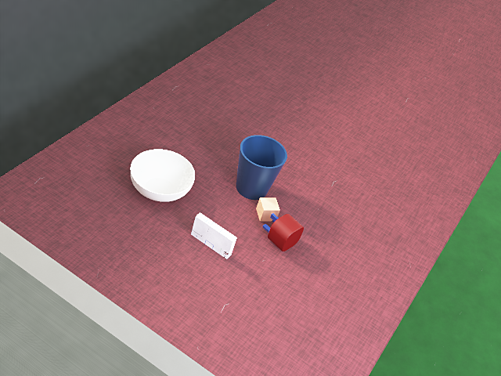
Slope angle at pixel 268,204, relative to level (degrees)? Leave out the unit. 0
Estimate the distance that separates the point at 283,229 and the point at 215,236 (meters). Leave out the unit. 0.103
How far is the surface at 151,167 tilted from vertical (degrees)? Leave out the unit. 47
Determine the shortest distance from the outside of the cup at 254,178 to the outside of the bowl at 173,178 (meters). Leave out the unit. 0.071
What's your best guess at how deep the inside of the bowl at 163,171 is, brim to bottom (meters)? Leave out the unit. 0.037
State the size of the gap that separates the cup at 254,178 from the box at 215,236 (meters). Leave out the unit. 0.109
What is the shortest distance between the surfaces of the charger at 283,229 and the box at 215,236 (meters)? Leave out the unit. 0.067
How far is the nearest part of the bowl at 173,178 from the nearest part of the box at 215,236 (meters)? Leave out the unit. 0.048
